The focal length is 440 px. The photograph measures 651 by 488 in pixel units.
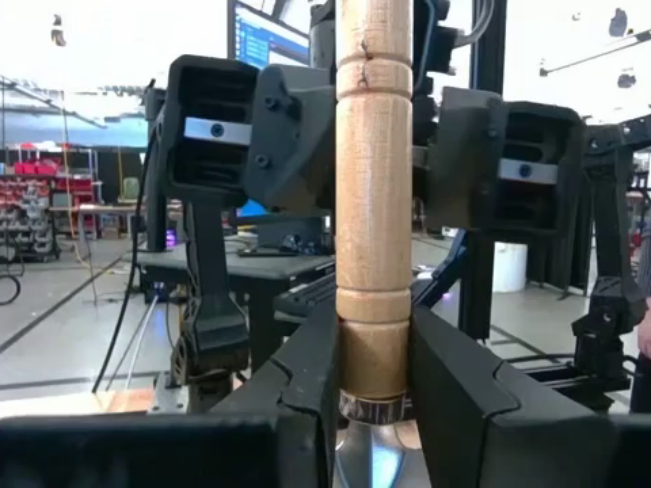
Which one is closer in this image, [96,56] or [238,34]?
[238,34]

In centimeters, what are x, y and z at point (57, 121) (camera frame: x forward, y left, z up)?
(476.5, 289.3, 132.6)

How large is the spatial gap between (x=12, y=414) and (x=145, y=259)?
49.6 cm

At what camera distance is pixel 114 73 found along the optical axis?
4.680 metres

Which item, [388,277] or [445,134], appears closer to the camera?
[388,277]

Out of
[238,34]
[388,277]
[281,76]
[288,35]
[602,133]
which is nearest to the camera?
[388,277]

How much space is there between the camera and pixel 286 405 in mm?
60

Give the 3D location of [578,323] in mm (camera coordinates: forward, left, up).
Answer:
(717, -420, -132)

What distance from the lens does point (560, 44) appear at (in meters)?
4.563

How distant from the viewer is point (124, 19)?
14.886 ft

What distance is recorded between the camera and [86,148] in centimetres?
486.7

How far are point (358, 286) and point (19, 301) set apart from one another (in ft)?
15.662

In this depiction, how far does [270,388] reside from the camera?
6.6 centimetres

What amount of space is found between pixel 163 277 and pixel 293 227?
1.087ft

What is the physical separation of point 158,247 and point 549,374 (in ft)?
2.844

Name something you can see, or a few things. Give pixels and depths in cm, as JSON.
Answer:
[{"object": "wooden trowel handle", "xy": [373, 204], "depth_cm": 9.2}]

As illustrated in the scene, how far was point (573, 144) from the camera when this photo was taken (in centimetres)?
19.6

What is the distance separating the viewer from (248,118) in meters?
0.198
